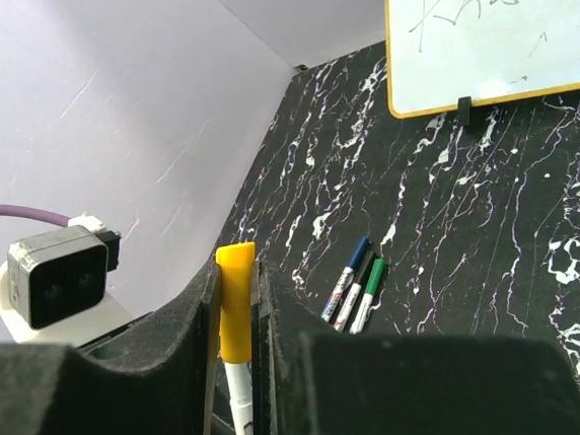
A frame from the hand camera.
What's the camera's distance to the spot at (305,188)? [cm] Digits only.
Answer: 68.7
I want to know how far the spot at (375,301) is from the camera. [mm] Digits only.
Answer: 487
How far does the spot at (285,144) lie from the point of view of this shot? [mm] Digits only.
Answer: 800
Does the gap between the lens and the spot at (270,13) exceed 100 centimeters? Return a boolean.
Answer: false
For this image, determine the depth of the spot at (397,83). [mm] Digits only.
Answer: 564
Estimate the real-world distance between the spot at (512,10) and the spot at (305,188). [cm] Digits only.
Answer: 34.8
